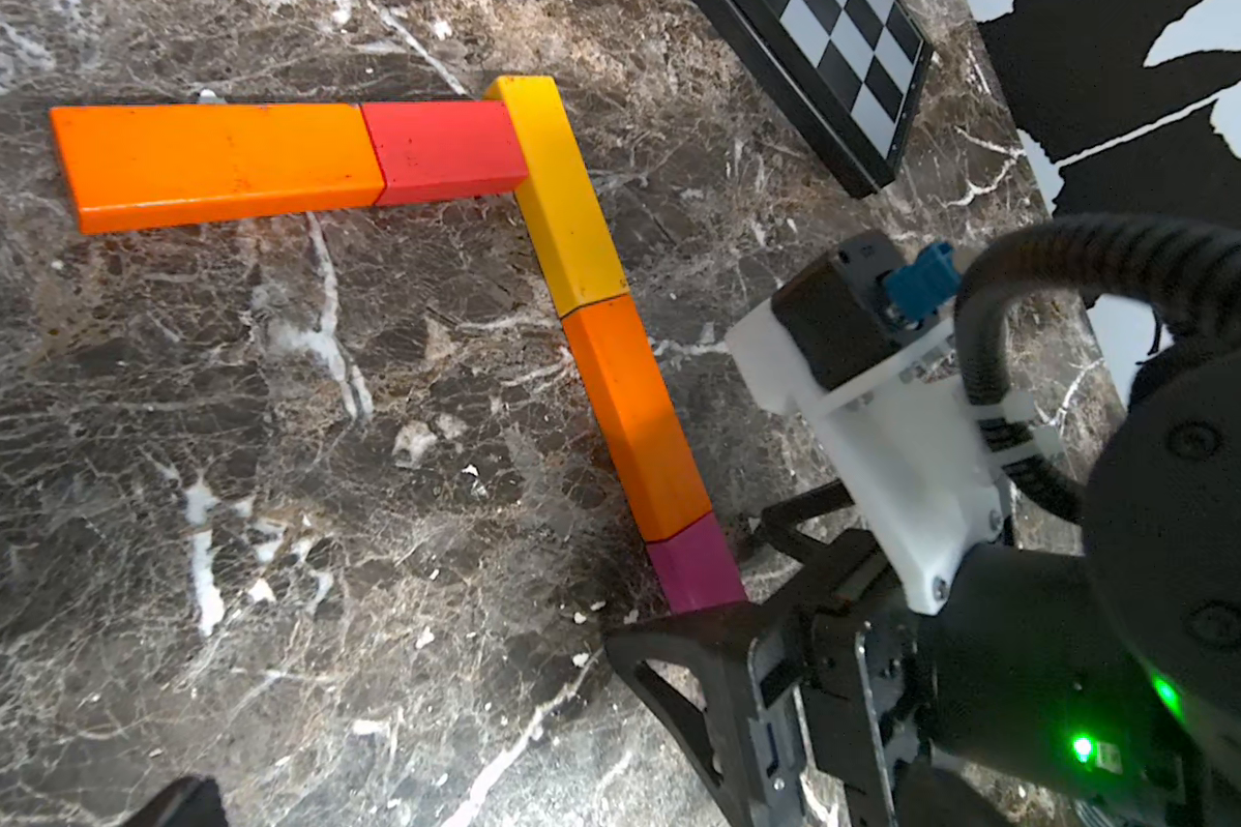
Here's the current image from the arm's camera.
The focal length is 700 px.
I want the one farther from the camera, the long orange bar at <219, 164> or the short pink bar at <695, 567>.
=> short pink bar
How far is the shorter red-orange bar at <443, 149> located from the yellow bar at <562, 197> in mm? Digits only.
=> 51
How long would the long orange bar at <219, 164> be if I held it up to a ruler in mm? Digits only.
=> 88
